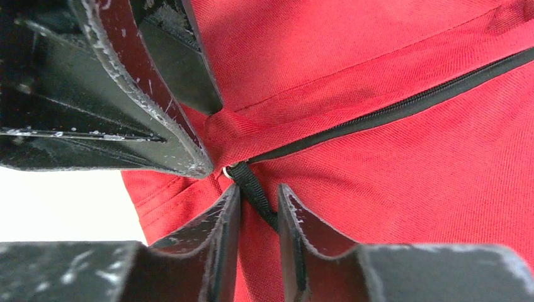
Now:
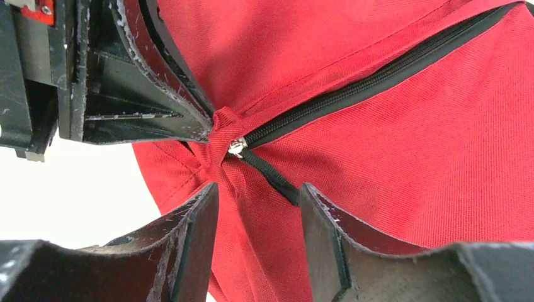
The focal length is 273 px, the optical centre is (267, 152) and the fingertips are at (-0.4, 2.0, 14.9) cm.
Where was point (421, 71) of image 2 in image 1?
[450, 99]
